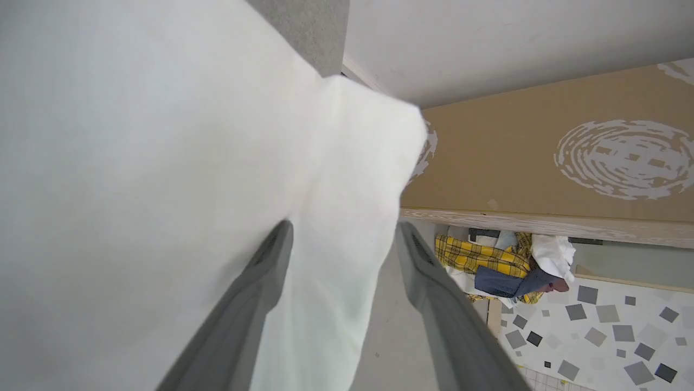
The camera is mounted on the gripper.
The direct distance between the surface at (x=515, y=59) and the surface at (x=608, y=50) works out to 5 inches.
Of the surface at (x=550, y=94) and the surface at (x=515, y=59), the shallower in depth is the surface at (x=550, y=94).
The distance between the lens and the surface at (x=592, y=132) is 14 inches.
